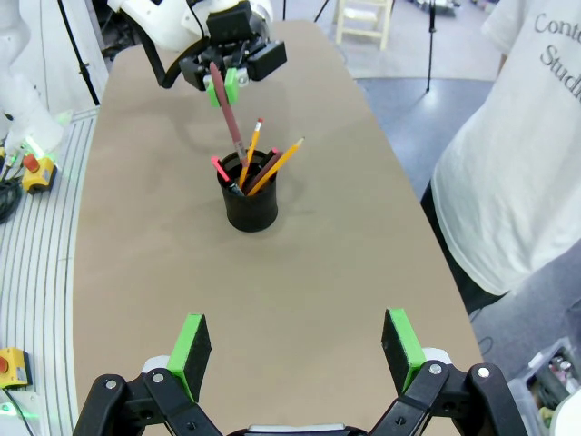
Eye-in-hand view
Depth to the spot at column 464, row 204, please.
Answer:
0.585 m.
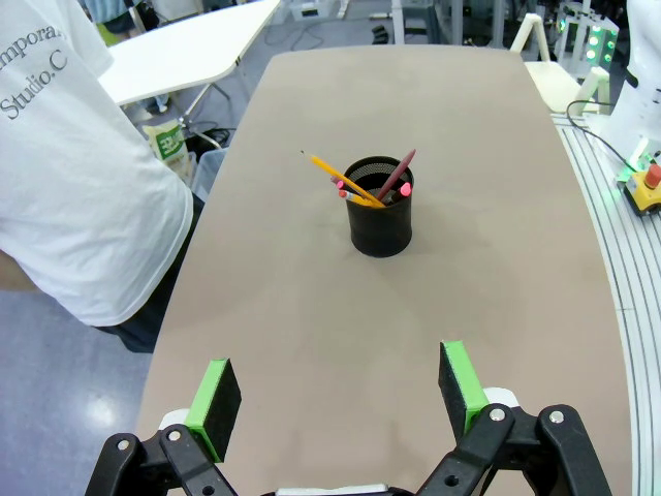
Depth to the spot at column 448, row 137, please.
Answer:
0.587 m.
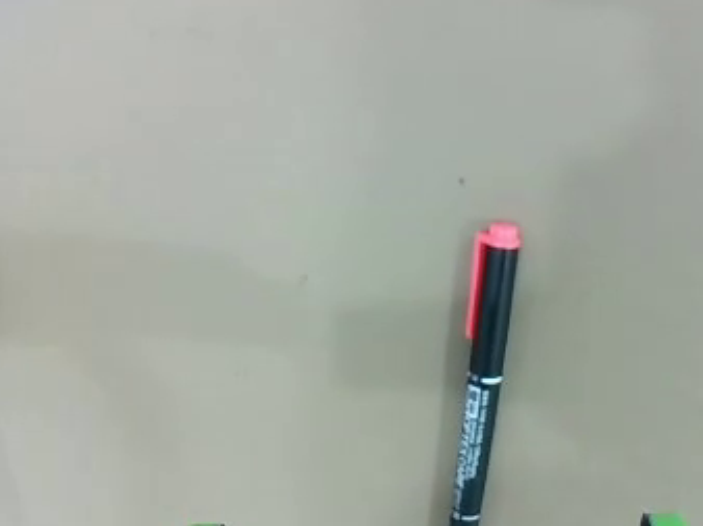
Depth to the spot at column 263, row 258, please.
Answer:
0.244 m.
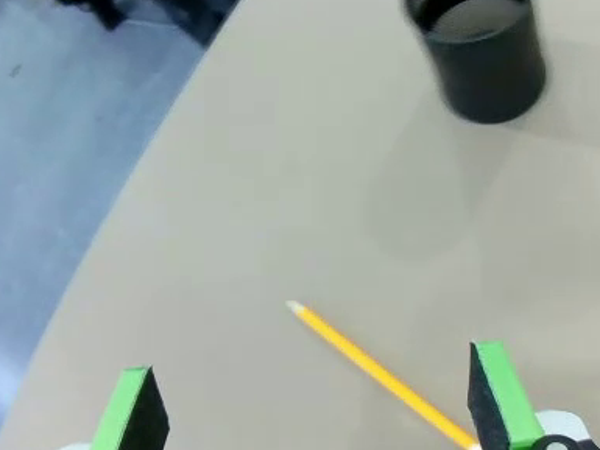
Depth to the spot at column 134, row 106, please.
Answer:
2.067 m.
